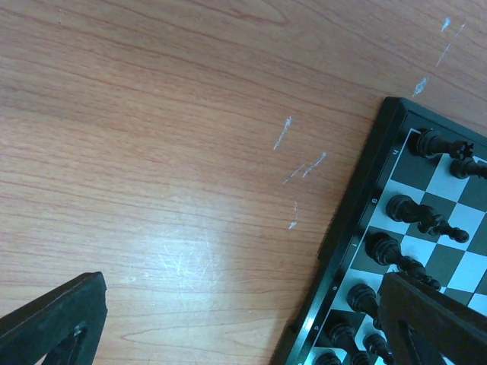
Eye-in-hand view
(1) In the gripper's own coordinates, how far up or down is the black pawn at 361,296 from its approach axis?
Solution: down by 0.078 metres
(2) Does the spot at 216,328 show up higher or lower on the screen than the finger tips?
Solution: lower
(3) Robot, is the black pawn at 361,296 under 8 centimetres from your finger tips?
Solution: no
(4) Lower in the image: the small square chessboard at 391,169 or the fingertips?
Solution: the fingertips
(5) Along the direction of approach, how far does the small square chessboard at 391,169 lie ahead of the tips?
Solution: 0.096 metres
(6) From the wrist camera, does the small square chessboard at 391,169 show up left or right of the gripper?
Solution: right
